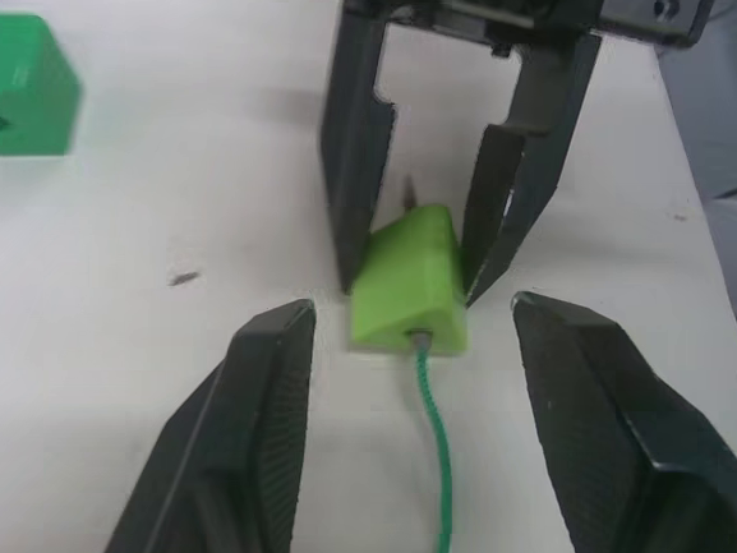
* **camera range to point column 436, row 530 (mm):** 120
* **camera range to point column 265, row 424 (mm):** 63
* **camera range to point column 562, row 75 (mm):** 113
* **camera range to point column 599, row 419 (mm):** 65
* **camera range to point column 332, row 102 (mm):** 114
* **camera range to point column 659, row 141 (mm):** 183
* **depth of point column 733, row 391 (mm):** 142
